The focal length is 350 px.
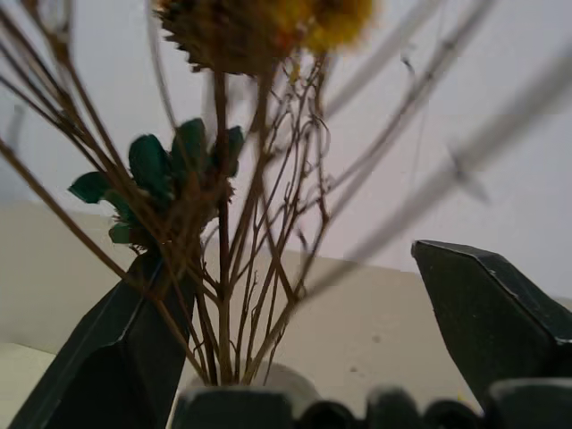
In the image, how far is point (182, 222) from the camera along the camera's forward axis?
0.274ft

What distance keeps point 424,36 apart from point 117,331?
1.932ft

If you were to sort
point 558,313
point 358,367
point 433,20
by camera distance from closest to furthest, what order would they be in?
point 558,313 → point 358,367 → point 433,20

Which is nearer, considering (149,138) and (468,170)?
(149,138)

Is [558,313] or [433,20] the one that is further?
[433,20]

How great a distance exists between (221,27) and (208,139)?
0.087 ft

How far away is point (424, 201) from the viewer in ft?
1.911

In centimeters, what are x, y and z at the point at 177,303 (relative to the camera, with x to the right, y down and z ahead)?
(-2.4, 2.1, 8.2)

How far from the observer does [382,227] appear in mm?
601

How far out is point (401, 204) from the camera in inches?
23.23

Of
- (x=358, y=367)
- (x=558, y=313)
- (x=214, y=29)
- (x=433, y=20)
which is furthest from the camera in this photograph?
(x=433, y=20)

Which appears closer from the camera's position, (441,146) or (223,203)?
(223,203)

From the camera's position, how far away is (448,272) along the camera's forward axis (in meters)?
0.086

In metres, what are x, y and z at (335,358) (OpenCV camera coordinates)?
(0.060, 0.159, 0.386)

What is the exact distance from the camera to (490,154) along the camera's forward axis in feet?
1.805

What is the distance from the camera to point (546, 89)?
518 millimetres

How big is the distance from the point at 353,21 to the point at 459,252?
66 millimetres

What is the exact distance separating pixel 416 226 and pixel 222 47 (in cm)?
56.6

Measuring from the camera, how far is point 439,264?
0.295 feet

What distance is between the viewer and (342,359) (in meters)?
0.386

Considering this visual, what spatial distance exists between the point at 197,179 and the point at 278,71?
0.125ft

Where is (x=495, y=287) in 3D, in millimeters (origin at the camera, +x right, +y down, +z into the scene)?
(43, 14, 69)

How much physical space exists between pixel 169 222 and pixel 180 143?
0.020 metres
